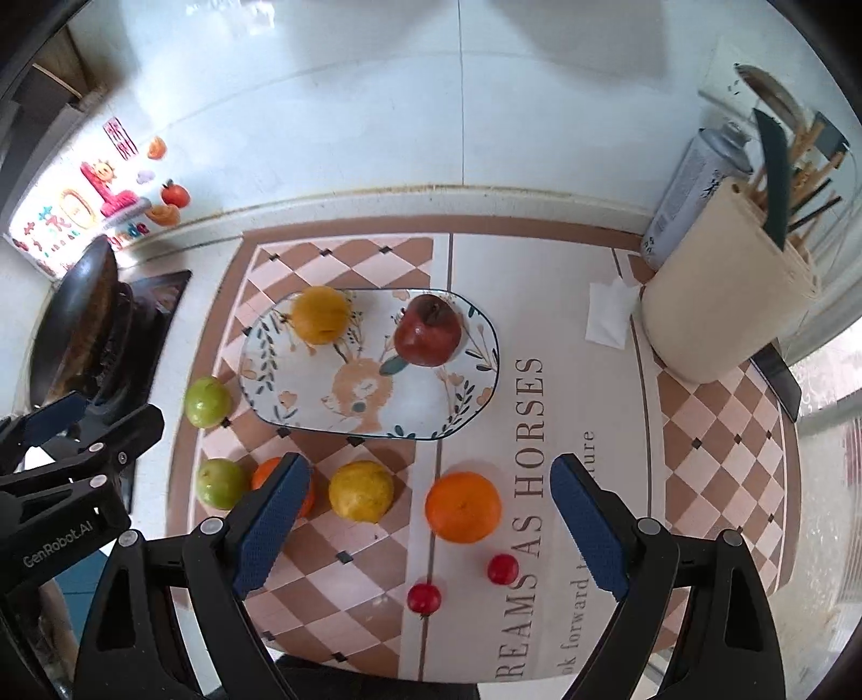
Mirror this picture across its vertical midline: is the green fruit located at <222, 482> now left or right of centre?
right
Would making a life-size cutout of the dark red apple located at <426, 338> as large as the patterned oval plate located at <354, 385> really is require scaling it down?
no
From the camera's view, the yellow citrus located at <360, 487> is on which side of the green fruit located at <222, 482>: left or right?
right
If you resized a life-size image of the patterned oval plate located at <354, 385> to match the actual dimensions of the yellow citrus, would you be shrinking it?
yes
